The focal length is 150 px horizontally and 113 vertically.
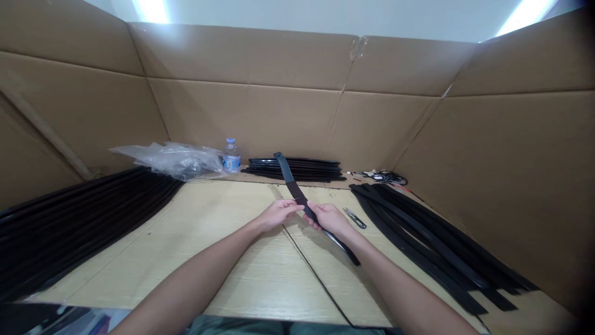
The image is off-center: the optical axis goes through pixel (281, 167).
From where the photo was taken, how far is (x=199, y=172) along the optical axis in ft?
1.86

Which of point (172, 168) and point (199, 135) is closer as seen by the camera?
point (172, 168)

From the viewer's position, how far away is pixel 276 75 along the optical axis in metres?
0.51

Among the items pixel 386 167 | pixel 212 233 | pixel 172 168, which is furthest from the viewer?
pixel 386 167

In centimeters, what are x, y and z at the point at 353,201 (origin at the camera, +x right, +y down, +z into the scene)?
(25.7, 16.3, 52.8)

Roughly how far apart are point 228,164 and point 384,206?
24.20 inches

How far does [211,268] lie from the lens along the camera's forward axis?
25.5cm

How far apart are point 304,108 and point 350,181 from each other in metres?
0.45

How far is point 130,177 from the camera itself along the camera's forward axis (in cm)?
43.6

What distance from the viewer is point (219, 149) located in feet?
2.25

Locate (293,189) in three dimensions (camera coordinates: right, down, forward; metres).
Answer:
(0.032, 0.081, 0.395)

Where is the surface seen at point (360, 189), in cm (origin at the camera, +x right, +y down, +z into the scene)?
(30.9, 11.6, 57.7)

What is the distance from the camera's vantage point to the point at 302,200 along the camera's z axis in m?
0.37

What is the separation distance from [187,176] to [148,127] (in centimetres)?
38.5

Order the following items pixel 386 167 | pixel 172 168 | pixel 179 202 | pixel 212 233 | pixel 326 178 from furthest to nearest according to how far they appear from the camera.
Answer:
pixel 386 167 → pixel 326 178 → pixel 172 168 → pixel 179 202 → pixel 212 233

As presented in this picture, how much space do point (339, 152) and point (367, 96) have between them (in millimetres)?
300

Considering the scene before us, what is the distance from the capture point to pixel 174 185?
20.41 inches

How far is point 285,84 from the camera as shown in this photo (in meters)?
0.52

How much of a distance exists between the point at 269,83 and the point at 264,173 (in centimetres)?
44.6

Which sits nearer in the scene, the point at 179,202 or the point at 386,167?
the point at 179,202

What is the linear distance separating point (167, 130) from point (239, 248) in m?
0.71

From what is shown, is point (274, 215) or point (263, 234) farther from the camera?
point (263, 234)

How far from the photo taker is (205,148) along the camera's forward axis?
0.66 metres
